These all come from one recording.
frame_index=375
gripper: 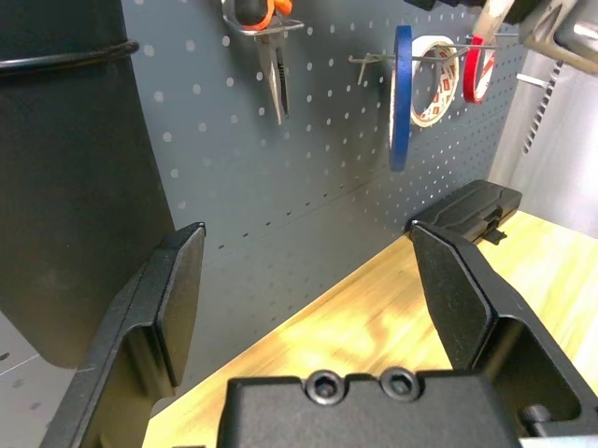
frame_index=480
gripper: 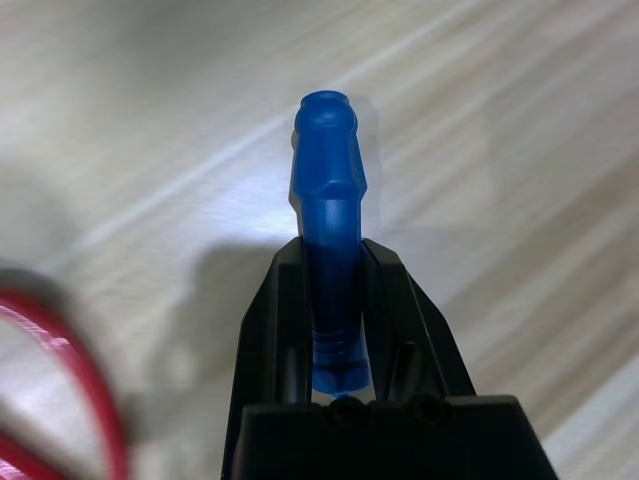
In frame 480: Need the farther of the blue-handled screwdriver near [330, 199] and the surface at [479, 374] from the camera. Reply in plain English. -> The farther one is the surface at [479, 374].
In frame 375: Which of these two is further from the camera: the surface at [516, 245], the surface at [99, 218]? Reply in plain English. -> The surface at [516, 245] is further.
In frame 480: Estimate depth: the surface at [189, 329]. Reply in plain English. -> 13.8 centimetres or so.
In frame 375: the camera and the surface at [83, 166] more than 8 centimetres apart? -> Yes
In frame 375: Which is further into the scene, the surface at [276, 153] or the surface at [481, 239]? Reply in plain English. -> The surface at [481, 239] is more distant.
